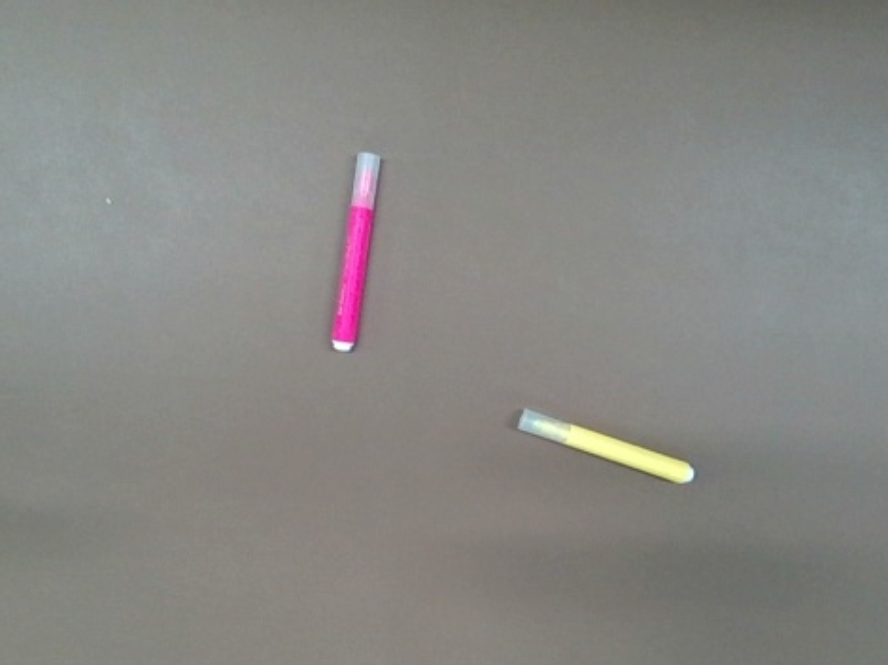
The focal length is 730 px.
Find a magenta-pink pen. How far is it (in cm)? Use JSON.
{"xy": [350, 289], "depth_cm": 50.8}
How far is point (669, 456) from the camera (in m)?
0.539
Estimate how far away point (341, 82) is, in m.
0.491
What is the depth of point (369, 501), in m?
0.547
